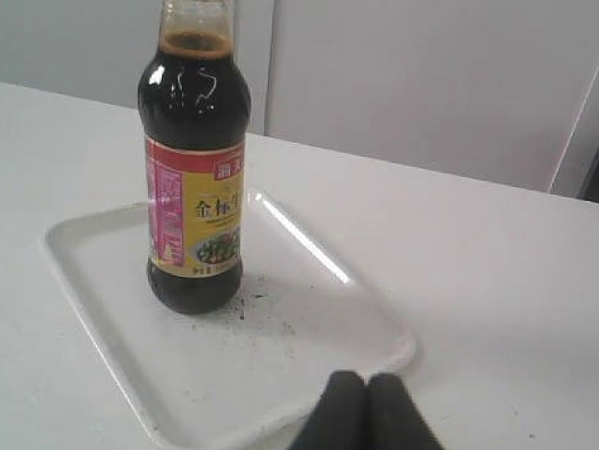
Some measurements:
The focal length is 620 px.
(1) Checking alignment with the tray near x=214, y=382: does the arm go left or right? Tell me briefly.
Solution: Left, I think.
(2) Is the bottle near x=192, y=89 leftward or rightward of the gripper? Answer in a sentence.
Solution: I'd say left.
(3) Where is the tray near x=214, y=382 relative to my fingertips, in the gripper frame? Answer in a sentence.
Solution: Move the gripper 9.4 cm to the left, 14.4 cm down and 24.5 cm forward.
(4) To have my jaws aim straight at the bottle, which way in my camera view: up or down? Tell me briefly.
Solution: Up.
